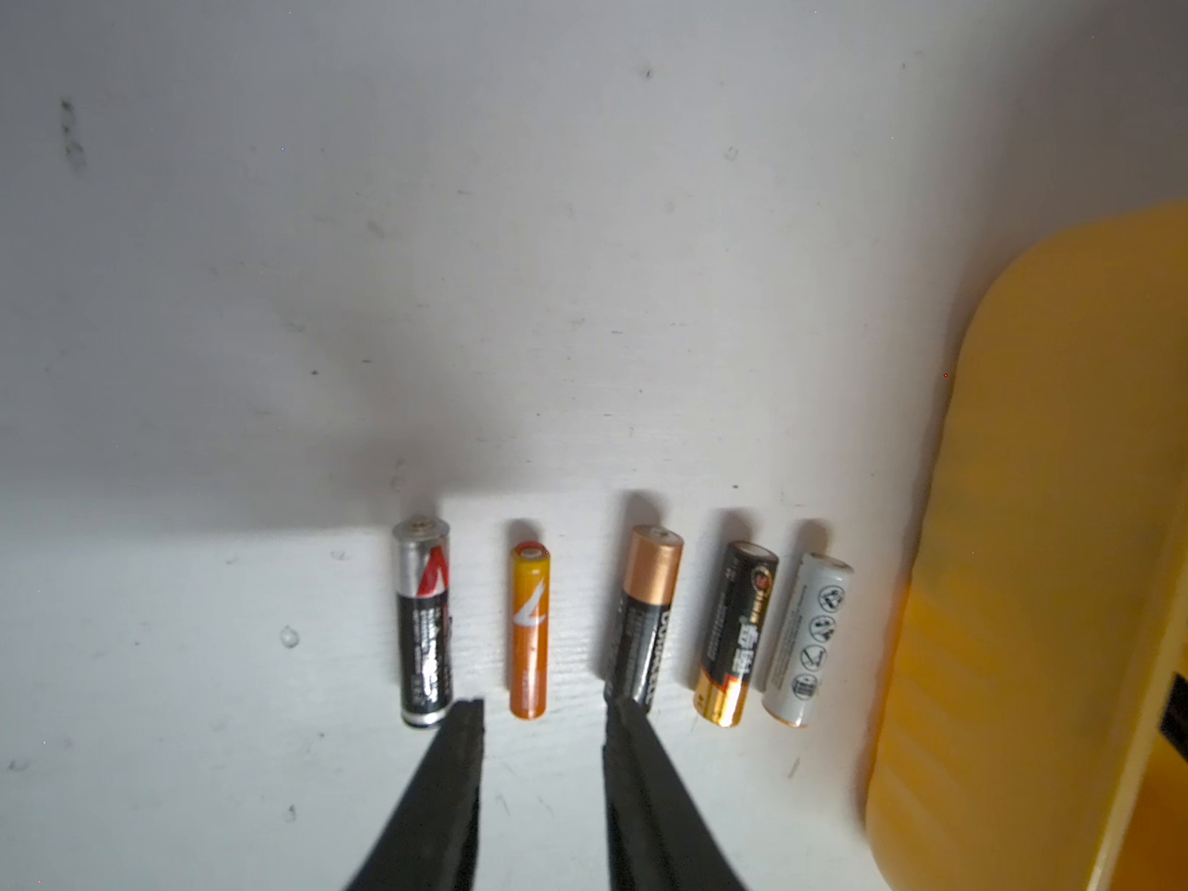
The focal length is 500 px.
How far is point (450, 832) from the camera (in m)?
0.069
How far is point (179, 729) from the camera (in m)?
0.122
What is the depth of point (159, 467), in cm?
11.1
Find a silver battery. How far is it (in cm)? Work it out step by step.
Pixel: (820, 586)
Edges: (784, 722), (829, 558)
Apparent span = sqrt((829 - 784)^2 + (722 - 558)^2) = 170 px
True span: about 4.9 cm
Depth = focal length * true span / apparent span = 500 * 4.9 / 170 = 14.4 cm
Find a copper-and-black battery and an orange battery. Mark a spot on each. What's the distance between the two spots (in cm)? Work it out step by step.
Copper-and-black battery: pixel (751, 564), depth: about 13.9 cm
Orange battery: pixel (528, 555), depth: about 12.9 cm
Difference in the image plane: about 6.2 cm
Depth difference = 13.9 - 12.9 = 1.0 cm
Total distance = sqrt(difference in the image plane^2 + depth difference^2) = sqrt(6.2^2 + 1.0^2) = 6.3 cm
